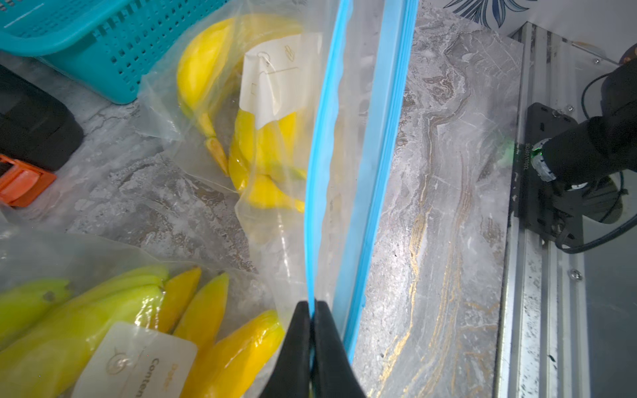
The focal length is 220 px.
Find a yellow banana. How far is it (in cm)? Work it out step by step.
Position in the image: (197, 326)
Opposite edges: (192, 300), (223, 316)
Apparent size = √((223 - 192)² + (316 - 300)²) = 35 px
Actual size ≈ 2.8 cm
Depth = focal length × actual size / apparent size = 220 × 2.8 / 35 = 17.6 cm
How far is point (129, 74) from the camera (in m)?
0.238
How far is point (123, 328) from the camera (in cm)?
12.9
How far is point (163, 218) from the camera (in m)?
0.227
